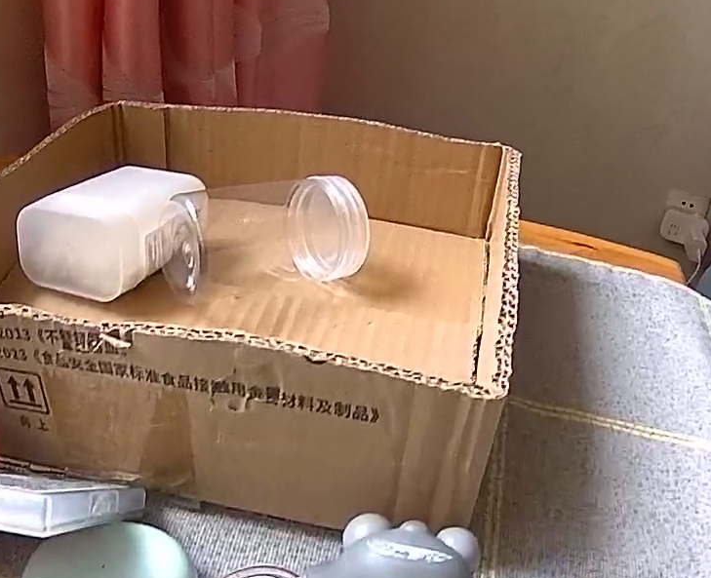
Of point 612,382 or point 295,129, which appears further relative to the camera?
point 295,129

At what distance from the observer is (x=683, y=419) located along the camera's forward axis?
13.34 inches

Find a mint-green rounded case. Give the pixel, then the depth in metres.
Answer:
(118, 574), 0.205 metres

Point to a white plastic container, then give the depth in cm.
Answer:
(103,248), 31.7 cm

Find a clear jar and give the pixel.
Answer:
[284, 243]

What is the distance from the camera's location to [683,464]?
31.0 cm

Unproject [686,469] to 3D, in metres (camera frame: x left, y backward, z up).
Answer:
(-0.156, -0.307, -0.077)

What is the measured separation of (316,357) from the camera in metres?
0.211

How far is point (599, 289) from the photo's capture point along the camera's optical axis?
1.424 ft

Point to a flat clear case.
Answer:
(11, 506)

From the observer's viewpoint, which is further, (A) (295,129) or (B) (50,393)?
(A) (295,129)

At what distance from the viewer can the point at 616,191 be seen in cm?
127.9

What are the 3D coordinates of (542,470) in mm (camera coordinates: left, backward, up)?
(-81, -297, -75)

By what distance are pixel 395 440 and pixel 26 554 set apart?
0.460 feet

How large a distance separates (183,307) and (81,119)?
15.7cm

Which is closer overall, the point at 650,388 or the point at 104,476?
the point at 104,476

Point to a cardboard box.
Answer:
(225,384)

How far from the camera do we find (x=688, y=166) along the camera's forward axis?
48.13 inches

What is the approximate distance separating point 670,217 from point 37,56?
42.61 inches

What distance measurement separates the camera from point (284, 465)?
234 mm

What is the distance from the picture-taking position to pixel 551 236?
490 millimetres

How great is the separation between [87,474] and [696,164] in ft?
4.080
